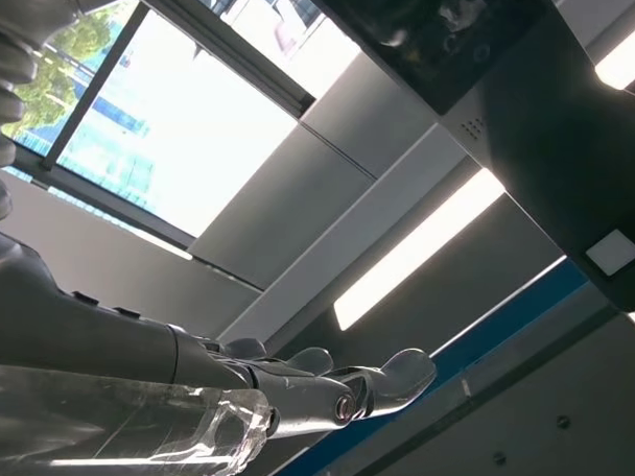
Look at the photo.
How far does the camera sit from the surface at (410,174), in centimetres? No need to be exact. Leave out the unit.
300

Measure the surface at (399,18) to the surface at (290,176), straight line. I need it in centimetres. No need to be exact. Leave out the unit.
268

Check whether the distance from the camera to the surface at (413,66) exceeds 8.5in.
Yep

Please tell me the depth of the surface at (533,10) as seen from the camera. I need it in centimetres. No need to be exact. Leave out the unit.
44

